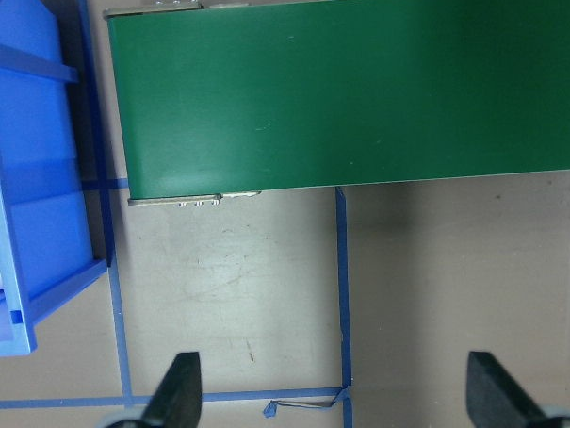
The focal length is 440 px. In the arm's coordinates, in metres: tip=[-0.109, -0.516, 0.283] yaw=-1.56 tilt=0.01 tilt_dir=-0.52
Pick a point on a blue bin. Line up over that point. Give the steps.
Blue bin: pixel (47, 262)
Spot straight below the gripper: (316, 230)
Gap right in the picture ≈ -0.229 m
Gap up in the picture ≈ -0.008 m
Picture right, in the arm's axes = (cos(yaw), sin(yaw)) = (cos(-1.56), sin(-1.56)) = (0.011, -1.000)
Picture up, in the arm's axes = (-sin(yaw), cos(yaw)) = (1.000, 0.011)
Move = gap right * picture right + gap up * picture up = -0.229 * (0.011, -1.000) + (-0.008) * (1.000, 0.011) = (-0.011, 0.229) m
New position = tip + move = (-0.109, -0.516) + (-0.011, 0.229) = (-0.120, -0.287) m
Distance to move = sqrt((-0.011)^2 + 0.229^2) = 0.229 m
Lined up before moving (within 0.02 m)? 0.229 >= 0.02, so no
